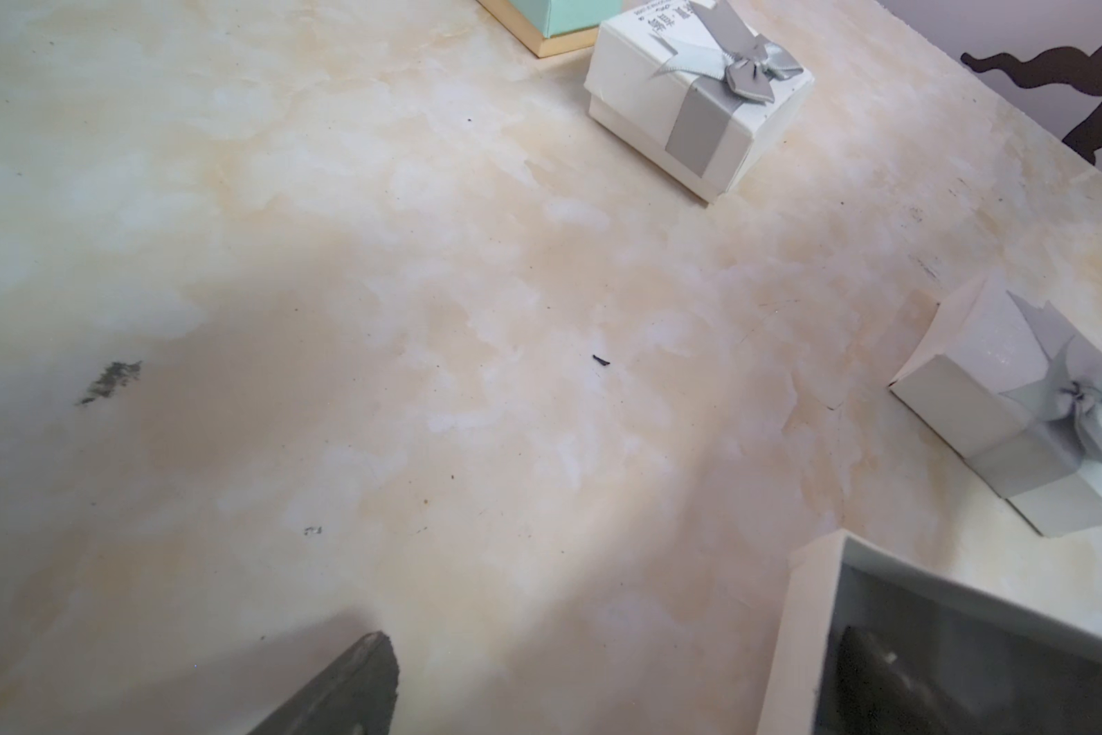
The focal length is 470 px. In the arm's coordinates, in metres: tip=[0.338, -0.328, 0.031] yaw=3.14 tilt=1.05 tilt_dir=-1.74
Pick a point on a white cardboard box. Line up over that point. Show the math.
White cardboard box: at (636, 96)
Going straight down, the gripper lands at: (590, 667)
Offset right in the image ≈ 0.009 m
Offset up in the image ≈ 0.191 m
Image right, in the arm's axes = (cos(yaw), sin(yaw)) = (cos(3.14), sin(3.14)) = (-1.000, 0.002)
Image up, in the arm's axes = (-sin(yaw), cos(yaw)) = (-0.002, -1.000)
Move = offset right × image right + offset up × image up = 0.009 × (-1.000, 0.002) + 0.191 × (-0.002, -1.000) = (-0.009, -0.191) m
Target = tip + move = (0.338, -0.328) + (-0.009, -0.191) = (0.329, -0.519) m
Distance to move = √((-0.009)² + (-0.191)²) = 0.191 m
Lined up to begin with (within 0.02 m)? 0.191 ≥ 0.02, so no
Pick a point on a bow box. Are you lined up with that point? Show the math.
Bow box: at (1019, 393)
Going straight down, the gripper lands at: (590, 667)
Offset right in the image ≈ 0.149 m
Offset up in the image ≈ 0.080 m
Image right, in the arm's axes = (cos(yaw), sin(yaw)) = (cos(3.14), sin(3.14)) = (-1.000, 0.002)
Image up, in the arm's axes = (-sin(yaw), cos(yaw)) = (-0.002, -1.000)
Move = offset right × image right + offset up × image up = 0.149 × (-1.000, 0.002) + 0.080 × (-0.002, -1.000) = (-0.149, -0.080) m
Target = tip + move = (0.338, -0.328) + (-0.149, -0.080) = (0.189, -0.408) m
Distance to move = √((-0.149)² + (-0.080)²) = 0.169 m
Lined up (within 0.02 m)? 0.169 ≥ 0.02, so no
